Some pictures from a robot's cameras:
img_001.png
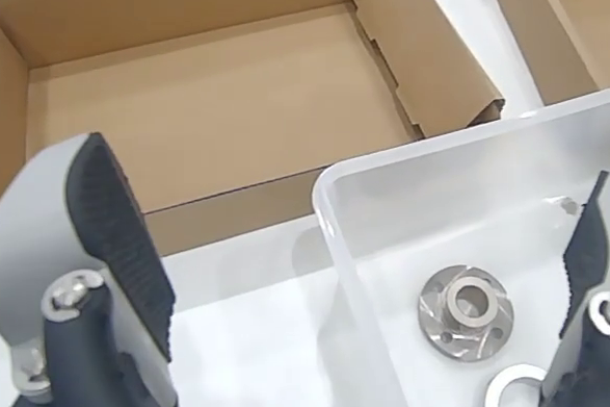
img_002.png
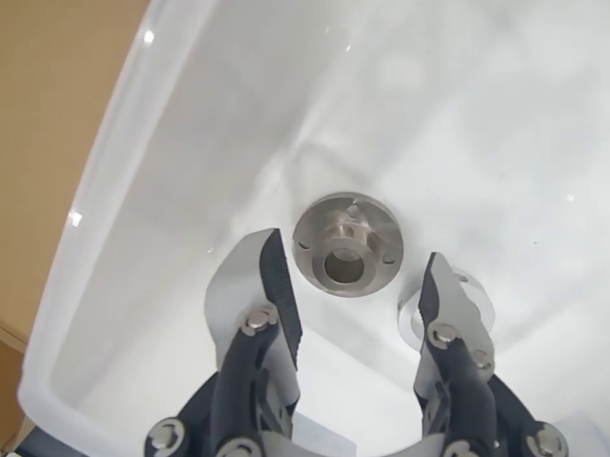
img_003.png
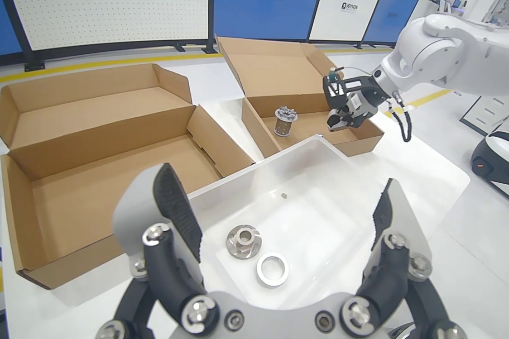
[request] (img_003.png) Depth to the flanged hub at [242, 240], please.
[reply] Around 35.6 cm.
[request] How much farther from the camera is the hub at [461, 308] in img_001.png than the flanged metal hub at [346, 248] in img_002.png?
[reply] 15.2 cm.
